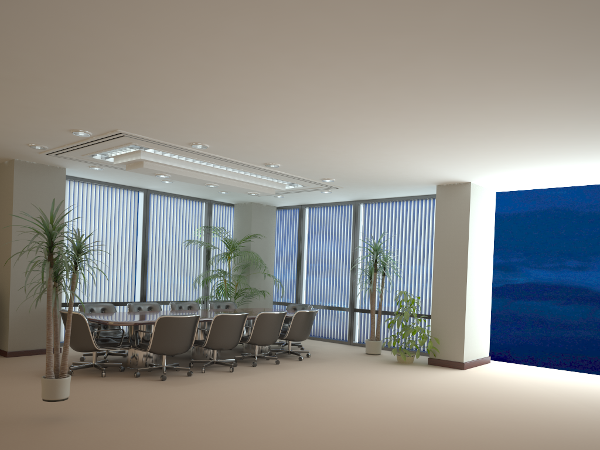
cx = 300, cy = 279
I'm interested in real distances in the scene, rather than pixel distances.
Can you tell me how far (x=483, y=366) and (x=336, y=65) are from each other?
6420 mm

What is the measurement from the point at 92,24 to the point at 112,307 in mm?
5631

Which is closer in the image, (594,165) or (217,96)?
(217,96)

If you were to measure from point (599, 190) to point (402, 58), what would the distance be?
106 ft

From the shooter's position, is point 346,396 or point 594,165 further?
point 594,165

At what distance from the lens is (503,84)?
419 cm

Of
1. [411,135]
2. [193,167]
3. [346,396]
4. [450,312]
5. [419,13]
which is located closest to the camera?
[419,13]

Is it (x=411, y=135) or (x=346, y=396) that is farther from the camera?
(x=346, y=396)

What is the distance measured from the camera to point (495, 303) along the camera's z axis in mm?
32811

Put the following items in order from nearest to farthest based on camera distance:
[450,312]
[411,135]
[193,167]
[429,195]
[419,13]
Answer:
[419,13] < [411,135] < [193,167] < [450,312] < [429,195]

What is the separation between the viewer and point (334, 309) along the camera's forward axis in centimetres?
1120

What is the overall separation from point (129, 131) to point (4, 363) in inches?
155

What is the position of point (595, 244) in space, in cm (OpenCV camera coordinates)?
(1766, -211, 3087)

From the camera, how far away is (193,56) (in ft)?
12.7

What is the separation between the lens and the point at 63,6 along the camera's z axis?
126 inches

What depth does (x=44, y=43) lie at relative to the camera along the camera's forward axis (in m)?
3.74

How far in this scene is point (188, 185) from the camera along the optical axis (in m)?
9.73

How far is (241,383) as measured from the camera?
6699 millimetres

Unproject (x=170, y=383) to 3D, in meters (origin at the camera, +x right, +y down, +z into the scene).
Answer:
(-1.64, 1.31, 6.54)

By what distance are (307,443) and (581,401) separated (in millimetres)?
3960

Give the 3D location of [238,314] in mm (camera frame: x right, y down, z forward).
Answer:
(-871, 497, 7350)

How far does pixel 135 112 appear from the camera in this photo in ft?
17.4

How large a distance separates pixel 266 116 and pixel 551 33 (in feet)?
9.16
